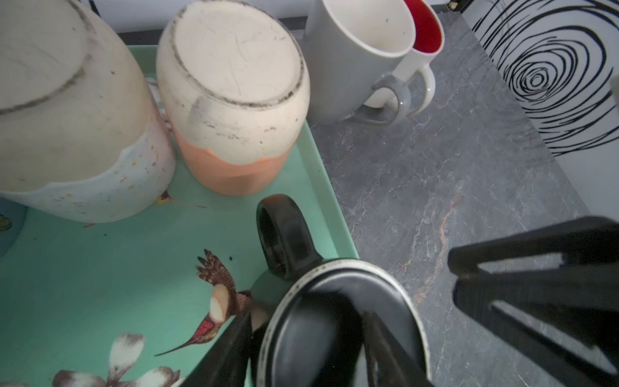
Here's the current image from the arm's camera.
**Applying a synthetic depth-of-field filter focused right near the lens, which would lose less detail, the grey mug near column 355, row 56 or the red-lined white mug near column 426, row 30?**
the grey mug

**If the red-lined white mug near column 426, row 30 were pushed to the left in the image, would it end up nearer the photo's centre?**
yes

**If depth keying removed only the more distant of the grey mug near column 355, row 56 and the red-lined white mug near column 426, row 30, would the red-lined white mug near column 426, row 30 stay in the picture?**
no

